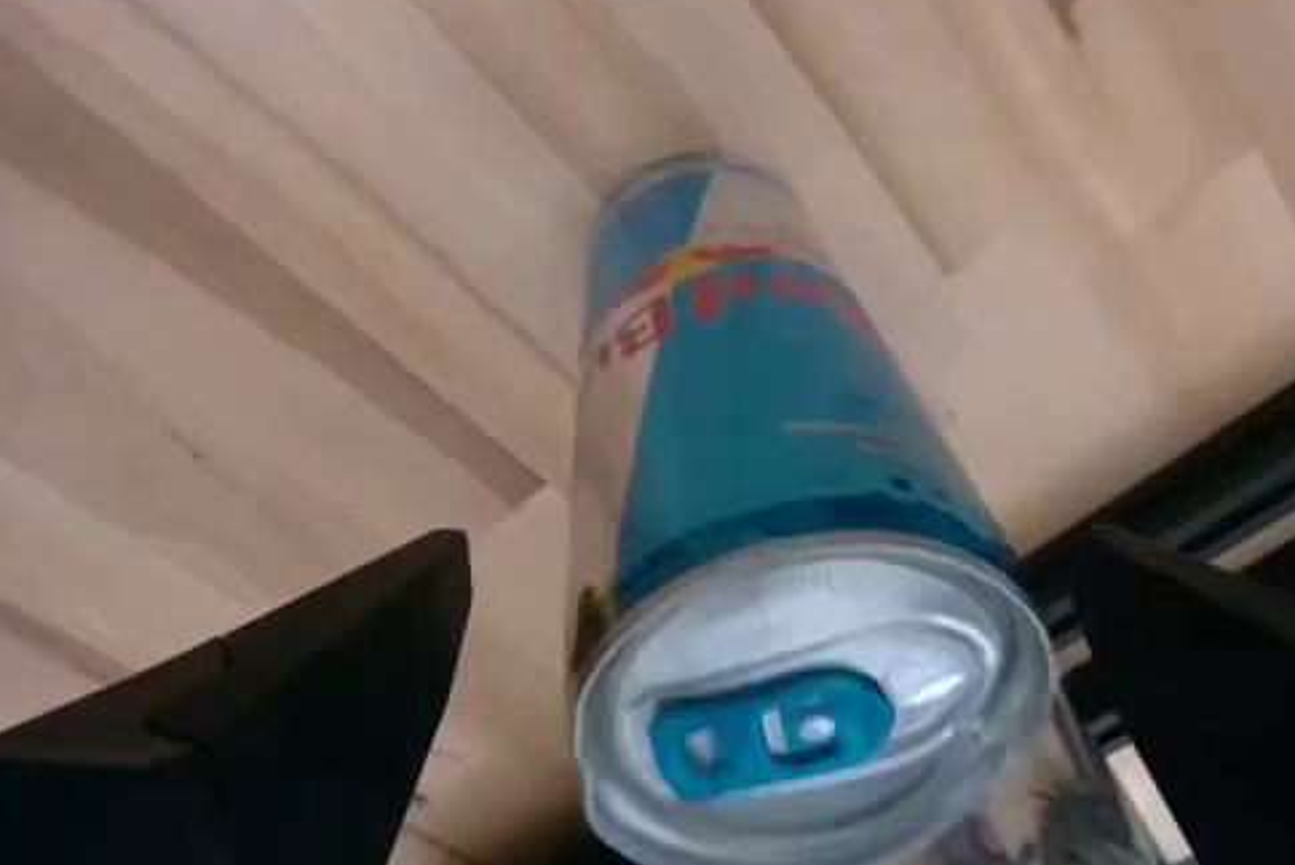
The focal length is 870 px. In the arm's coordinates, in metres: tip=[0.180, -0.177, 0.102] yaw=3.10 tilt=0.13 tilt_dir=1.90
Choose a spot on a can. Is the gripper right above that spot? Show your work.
Can: pixel (809, 649)
Spot straight below the gripper: (784, 556)
Offset right in the picture ≈ 0.000 m
Offset up in the picture ≈ 0.005 m, after correcting for the viewing angle (in raw pixels, the point is below the landing spot)
Picture right, in the arm's axes = (cos(yaw), sin(yaw)) = (cos(3.10), sin(3.10)) = (-0.999, 0.042)
Picture up, in the arm's axes = (-sin(yaw), cos(yaw)) = (-0.042, -0.999)
Move = offset right × picture right + offset up × picture up = 0.000 × (-0.999, 0.042) + 0.005 × (-0.042, -0.999) = (0.000, -0.005) m
Goal = tip + move = (0.180, -0.177) + (0.000, -0.005) = (0.180, -0.182) m
Distance to move = √(0.000² + (-0.005)²) = 0.005 m
Lined up (within 0.02 m)? 0.005 < 0.02, so yes
